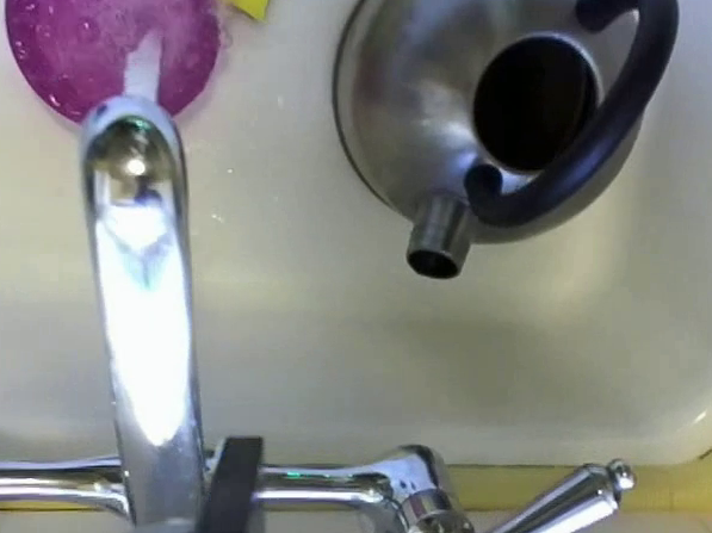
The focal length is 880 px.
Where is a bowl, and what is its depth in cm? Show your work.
Location: (87, 38)
Opposite edges: (7, 36), (221, 36)
Size in the image = 221 − 7 = 214 px
Actual size ≈ 12.7 cm
Depth = focal length × actual size ÷ size in the image = 880 × 12.7 ÷ 214 = 52.2 cm
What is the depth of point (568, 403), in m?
0.602
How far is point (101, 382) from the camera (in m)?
0.543
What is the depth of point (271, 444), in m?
0.530
